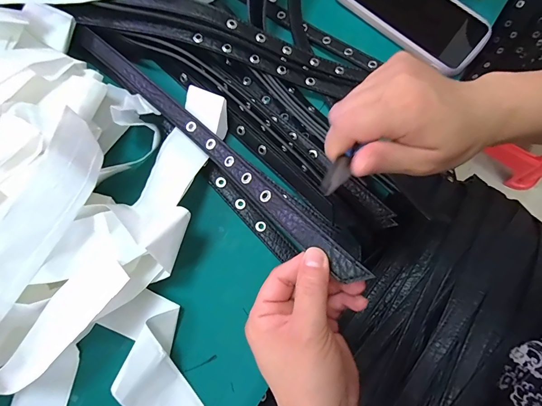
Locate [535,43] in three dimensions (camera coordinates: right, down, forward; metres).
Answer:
(0.468, -0.283, 0.588)

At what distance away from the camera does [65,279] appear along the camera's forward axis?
262 millimetres

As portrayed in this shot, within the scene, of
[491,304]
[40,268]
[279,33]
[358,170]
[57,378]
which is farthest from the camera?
[279,33]

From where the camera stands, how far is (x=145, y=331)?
10.26 inches

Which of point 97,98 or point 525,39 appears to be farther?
point 525,39

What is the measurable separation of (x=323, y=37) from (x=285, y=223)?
242 mm

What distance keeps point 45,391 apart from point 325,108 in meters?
0.37

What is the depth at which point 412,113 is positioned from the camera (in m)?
0.19

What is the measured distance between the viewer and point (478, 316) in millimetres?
328

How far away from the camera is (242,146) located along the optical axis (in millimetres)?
345

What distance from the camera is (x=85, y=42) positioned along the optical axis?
352 mm

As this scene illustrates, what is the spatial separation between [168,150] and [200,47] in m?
0.11

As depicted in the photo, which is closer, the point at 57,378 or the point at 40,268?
the point at 40,268

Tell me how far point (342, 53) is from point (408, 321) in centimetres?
29.6

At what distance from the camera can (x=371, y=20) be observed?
0.37 meters

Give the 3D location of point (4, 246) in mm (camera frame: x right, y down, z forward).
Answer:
(-187, 31, 233)

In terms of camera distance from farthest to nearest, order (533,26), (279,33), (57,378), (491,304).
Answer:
1. (533,26)
2. (279,33)
3. (491,304)
4. (57,378)

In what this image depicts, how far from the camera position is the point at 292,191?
0.33 m

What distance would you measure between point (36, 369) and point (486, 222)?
0.46 meters

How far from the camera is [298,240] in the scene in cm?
22.8

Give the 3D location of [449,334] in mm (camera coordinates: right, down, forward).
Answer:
(176, 130, 328)

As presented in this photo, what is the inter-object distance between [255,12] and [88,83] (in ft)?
0.57

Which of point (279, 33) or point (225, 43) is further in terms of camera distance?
point (279, 33)
